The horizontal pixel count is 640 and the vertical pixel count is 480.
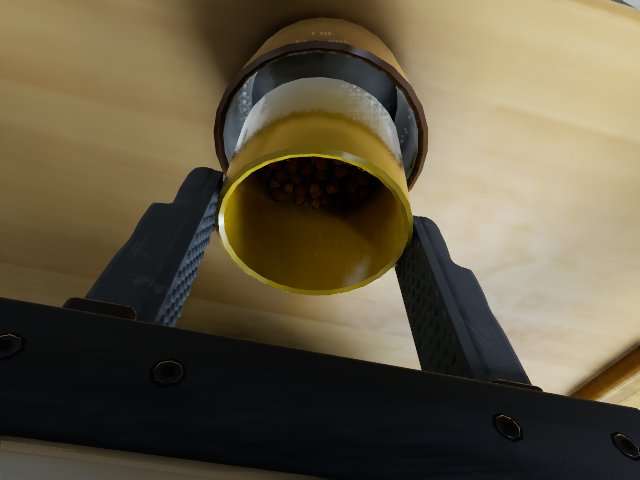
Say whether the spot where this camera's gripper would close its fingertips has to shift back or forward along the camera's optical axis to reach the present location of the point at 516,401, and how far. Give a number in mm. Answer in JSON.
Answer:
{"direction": "back", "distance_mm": 83}

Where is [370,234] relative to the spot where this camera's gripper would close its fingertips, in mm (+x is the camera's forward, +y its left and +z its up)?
(19, -23, -6)

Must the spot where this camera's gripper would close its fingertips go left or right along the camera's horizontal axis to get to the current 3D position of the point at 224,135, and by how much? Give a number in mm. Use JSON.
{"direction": "left", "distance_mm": 38}

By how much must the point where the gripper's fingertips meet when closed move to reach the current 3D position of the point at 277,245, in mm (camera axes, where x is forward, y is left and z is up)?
(21, 15, -10)

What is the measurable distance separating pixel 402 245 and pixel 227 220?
61 millimetres

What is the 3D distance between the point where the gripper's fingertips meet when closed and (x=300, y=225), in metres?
0.04

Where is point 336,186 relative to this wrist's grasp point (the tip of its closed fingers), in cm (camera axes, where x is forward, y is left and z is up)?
(2.8, -1.0, 1.5)

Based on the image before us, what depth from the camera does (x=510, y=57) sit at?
193 millimetres

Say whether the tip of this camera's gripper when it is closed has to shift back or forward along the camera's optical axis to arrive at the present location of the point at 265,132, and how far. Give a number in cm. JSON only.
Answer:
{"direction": "back", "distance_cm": 2.0}

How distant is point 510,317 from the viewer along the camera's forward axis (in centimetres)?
32.2

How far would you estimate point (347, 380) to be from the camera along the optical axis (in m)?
0.06

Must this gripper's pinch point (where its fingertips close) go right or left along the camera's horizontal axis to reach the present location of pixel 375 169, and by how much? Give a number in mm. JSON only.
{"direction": "right", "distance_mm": 19}

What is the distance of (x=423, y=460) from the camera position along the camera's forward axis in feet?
0.18

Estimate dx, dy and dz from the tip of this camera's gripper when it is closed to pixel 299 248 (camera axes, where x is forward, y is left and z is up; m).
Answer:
(0.025, 0.006, -0.012)

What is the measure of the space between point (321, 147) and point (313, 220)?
7.5cm

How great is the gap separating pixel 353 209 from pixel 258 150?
74mm

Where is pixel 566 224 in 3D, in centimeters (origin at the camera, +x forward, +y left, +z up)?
(25.8, -15.0, 0.9)

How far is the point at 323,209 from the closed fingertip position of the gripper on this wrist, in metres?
0.04

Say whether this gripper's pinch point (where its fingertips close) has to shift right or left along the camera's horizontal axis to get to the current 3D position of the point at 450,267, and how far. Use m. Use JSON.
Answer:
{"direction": "right", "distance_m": 0.041}

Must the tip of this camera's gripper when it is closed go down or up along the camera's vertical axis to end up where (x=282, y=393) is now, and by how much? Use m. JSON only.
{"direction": "down", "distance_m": 0.030}
